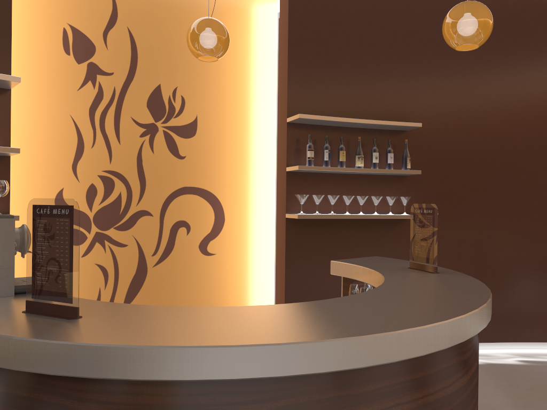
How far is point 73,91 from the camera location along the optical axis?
13.4ft

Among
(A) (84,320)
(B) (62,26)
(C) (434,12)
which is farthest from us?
(C) (434,12)

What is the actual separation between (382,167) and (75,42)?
3.02 meters

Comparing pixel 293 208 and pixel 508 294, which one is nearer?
pixel 293 208

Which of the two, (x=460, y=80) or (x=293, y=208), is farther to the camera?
(x=460, y=80)

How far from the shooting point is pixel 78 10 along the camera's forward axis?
13.4 ft

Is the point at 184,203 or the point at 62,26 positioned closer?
the point at 62,26

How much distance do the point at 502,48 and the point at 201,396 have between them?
482 cm

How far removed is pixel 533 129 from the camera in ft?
16.0

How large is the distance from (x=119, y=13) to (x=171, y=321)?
355cm

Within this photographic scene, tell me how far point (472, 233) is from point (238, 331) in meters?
3.96

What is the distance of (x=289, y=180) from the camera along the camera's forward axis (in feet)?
14.2

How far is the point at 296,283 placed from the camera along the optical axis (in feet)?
14.3

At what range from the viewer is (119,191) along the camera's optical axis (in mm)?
4287

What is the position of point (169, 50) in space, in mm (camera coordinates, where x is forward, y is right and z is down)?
(4507, -994, -1471)

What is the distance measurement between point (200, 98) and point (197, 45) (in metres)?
1.52

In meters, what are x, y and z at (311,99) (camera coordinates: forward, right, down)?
(4.39, 0.35, -0.98)

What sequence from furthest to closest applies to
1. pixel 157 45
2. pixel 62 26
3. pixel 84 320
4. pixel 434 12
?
pixel 434 12 → pixel 157 45 → pixel 62 26 → pixel 84 320

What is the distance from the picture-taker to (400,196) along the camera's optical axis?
469 centimetres

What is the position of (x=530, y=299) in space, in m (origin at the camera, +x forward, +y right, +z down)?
(4.89, 2.65, 0.97)

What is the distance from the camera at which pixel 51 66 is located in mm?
3990

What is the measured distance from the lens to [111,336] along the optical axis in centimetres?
142

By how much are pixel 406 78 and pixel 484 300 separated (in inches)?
124
